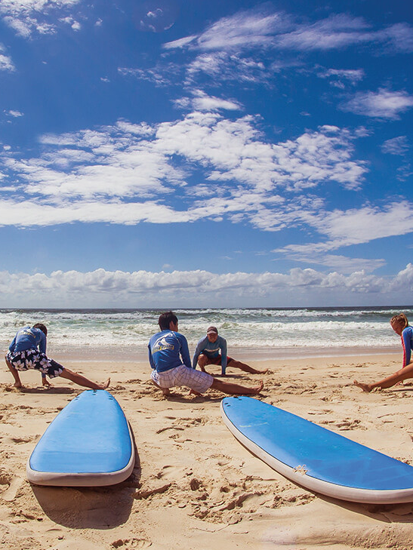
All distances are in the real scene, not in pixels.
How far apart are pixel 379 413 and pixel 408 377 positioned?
4.41ft

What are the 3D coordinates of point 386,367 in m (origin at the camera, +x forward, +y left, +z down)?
(8.31, -3.82, 1.97)

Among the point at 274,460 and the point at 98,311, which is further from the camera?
the point at 98,311

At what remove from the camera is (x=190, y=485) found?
259 cm

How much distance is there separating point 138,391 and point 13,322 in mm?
19477

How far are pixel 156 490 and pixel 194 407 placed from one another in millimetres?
2348

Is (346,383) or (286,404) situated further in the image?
(346,383)

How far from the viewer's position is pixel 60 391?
5.88 metres

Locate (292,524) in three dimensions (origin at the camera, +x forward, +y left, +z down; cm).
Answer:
(211, -46, 134)

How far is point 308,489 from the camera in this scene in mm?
2426

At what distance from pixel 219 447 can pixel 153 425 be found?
919mm

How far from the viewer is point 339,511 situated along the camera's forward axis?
86.1 inches

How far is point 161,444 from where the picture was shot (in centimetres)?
339

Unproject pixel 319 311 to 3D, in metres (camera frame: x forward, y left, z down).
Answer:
(40.89, -11.78, 3.85)

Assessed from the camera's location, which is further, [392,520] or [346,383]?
[346,383]

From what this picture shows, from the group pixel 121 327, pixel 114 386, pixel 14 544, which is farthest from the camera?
pixel 121 327

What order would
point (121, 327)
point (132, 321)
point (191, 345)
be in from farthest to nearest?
point (132, 321) → point (121, 327) → point (191, 345)

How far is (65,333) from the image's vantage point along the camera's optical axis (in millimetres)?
15213

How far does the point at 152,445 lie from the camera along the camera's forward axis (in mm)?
3369

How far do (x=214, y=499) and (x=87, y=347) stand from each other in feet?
33.6

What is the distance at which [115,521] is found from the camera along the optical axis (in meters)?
2.17

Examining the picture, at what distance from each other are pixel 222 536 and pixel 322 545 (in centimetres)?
50

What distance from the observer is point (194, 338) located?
1445 centimetres
